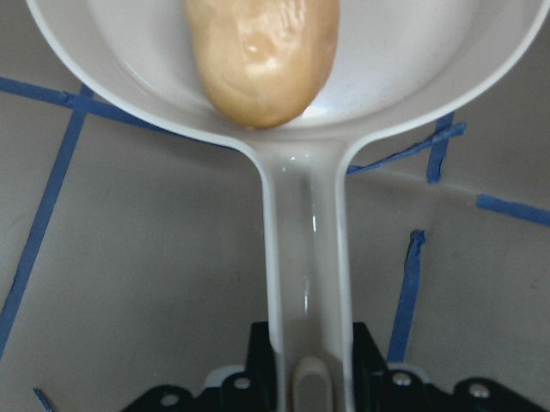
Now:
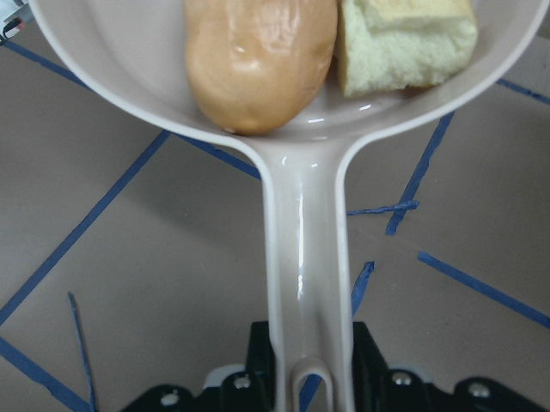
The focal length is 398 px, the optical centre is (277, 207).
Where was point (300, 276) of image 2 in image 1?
moved
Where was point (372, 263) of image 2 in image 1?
[421, 231]
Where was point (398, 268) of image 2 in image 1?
[455, 228]
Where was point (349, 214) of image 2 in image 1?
[372, 168]
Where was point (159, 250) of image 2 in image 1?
[130, 294]
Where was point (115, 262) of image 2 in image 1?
[77, 328]
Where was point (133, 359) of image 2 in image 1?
out of view
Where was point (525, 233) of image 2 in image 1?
out of view
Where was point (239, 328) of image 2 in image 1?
hidden
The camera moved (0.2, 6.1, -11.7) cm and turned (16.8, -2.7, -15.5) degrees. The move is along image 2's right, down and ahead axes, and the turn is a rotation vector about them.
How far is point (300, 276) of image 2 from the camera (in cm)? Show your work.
In image 1: it moved, so can't triangulate
Depth ≈ 14.1 cm
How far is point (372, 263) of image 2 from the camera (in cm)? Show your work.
In image 1: (421, 231)
Lens distortion: small
Corrected for the turn = (421, 231) rotated by (-16.8, 2.7, 15.5) degrees = (425, 400)
Shift in y = 400 − 263 = 137 px
Pixels from centre = 400 − 207 = 193 px
Depth = (focal length × move down − pixels from centre × move ahead) ÷ shift = (398 × 6.1 − 193 × (-11.7)) ÷ 137 = (2427.8 − (-2258.1)) ÷ 137 = 4685.9 ÷ 137 = 34.2 cm
